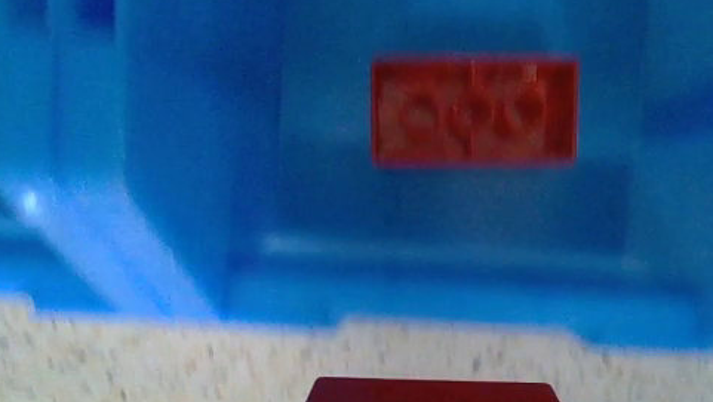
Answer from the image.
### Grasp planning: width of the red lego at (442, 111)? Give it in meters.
I'd put it at 0.032m.

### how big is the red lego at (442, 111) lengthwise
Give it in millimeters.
63mm or so.

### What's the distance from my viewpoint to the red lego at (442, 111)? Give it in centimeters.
Close to 17.8cm.

